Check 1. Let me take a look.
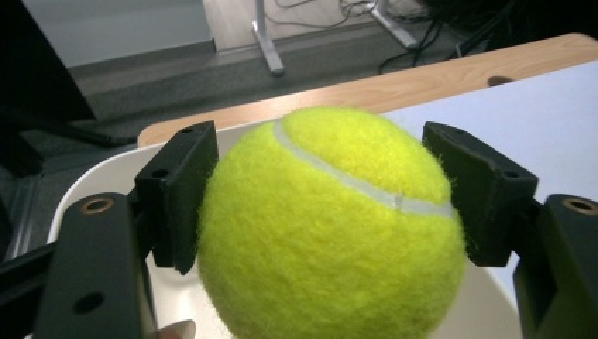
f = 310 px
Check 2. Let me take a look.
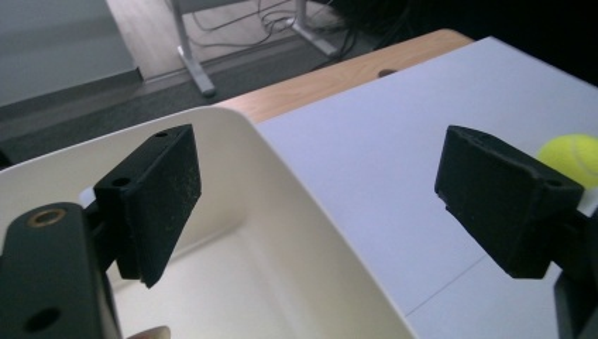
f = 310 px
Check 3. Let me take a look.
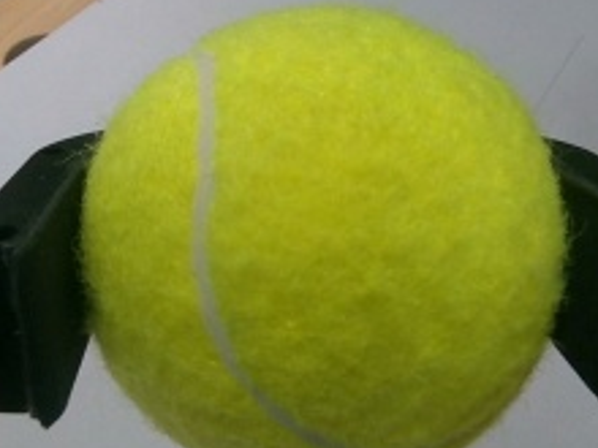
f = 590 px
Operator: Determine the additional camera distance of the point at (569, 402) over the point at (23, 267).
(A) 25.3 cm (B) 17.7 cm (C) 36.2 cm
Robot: (B) 17.7 cm
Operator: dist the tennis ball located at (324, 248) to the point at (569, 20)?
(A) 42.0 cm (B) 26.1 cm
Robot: (A) 42.0 cm
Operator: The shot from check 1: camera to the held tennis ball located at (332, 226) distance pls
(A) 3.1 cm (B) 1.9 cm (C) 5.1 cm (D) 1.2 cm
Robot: (C) 5.1 cm
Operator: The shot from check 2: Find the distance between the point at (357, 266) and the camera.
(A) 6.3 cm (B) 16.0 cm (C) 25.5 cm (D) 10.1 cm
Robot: (B) 16.0 cm
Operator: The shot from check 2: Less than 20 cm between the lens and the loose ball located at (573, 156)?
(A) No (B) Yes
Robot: (A) No
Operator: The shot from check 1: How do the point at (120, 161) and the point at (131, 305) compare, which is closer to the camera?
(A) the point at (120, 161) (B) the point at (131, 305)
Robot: (B) the point at (131, 305)
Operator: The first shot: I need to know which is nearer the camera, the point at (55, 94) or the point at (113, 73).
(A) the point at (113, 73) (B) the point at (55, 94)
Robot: (B) the point at (55, 94)
